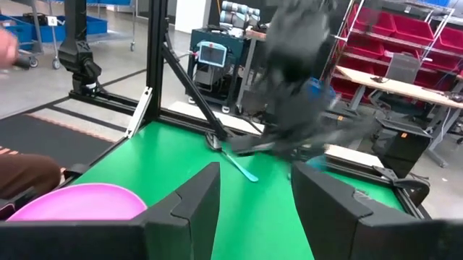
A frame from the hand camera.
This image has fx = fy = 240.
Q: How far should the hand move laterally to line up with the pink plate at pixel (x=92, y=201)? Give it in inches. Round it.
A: 10 inches left or so.
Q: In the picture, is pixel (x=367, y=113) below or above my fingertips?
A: Pixel (x=367, y=113) appears above the fingertips in the picture.
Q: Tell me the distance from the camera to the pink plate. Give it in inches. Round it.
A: About 16 inches.
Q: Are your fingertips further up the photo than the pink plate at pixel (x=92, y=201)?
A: Yes.
